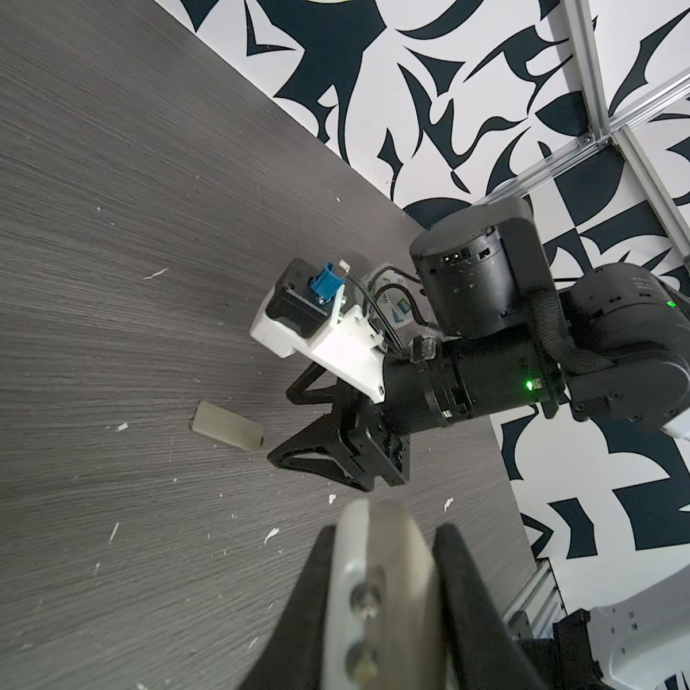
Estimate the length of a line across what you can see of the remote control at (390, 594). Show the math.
Actual size ≈ 2.0 cm
Opposite edges: (328, 594), (439, 594)
Size in pixels = 439 - 328 = 111 px
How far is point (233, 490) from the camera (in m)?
0.293
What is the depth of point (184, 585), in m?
0.243
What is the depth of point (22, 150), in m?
0.258
